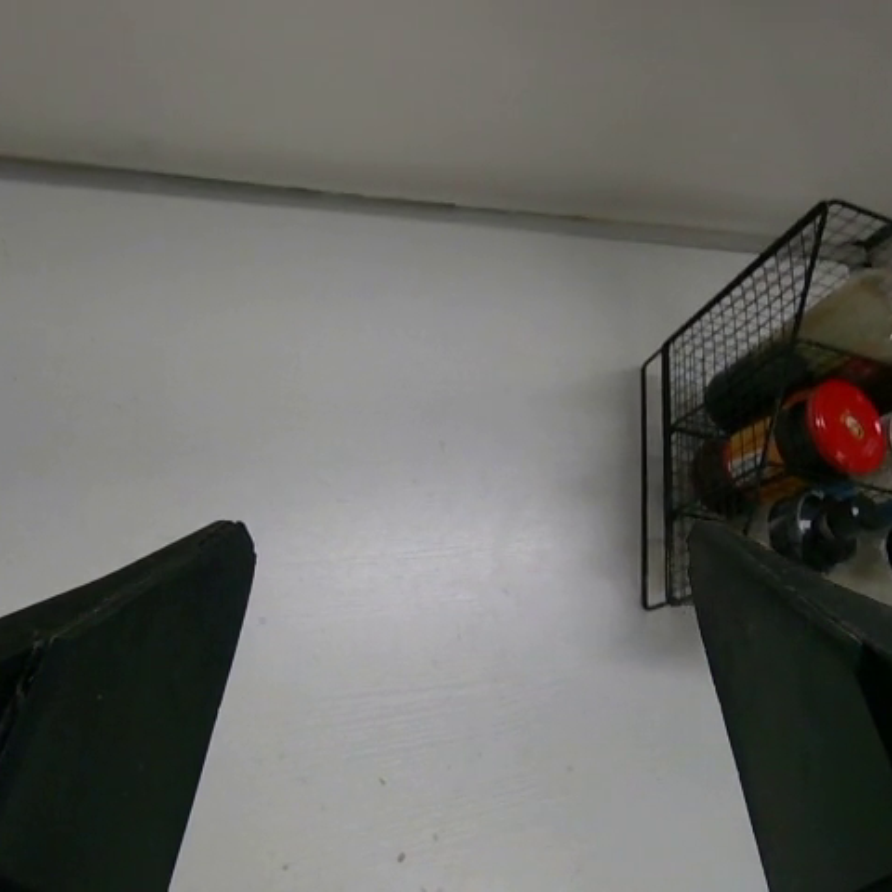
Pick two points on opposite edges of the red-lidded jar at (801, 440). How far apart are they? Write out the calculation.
Physical size ~ 13.8 cm
Opposite edges: (692, 474), (877, 418)
Apparent size = sqrt((877 - 692)**2 + (474 - 418)**2) = 193 px
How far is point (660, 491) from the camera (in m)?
0.619
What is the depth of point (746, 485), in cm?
53.2
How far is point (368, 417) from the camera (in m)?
0.552
